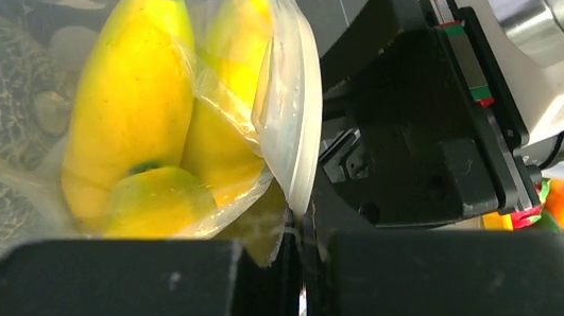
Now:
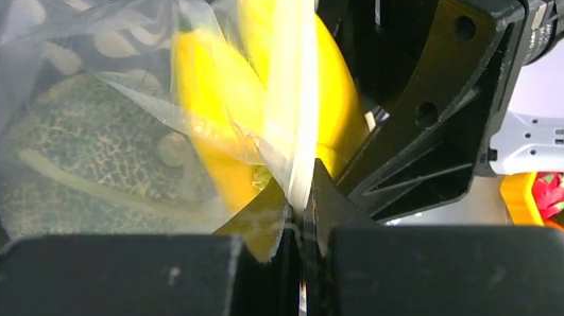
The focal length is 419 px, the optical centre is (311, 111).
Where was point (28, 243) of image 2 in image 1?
on the gripper
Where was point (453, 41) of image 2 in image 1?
moved
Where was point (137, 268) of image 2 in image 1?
on the gripper
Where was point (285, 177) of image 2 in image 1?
moved
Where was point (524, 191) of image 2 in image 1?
hidden
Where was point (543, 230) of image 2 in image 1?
on the gripper
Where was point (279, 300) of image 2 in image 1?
on the gripper
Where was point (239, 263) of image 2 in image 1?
on the gripper
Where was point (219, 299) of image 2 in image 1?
on the gripper
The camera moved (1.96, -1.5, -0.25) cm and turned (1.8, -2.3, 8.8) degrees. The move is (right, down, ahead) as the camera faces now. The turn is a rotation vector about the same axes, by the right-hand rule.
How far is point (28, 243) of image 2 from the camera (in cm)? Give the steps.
In image 1: it moves with the camera, so can't triangulate
Depth: about 3.4 cm
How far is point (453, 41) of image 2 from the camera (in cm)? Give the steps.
In image 1: it moved, so can't triangulate
Depth: about 13.2 cm
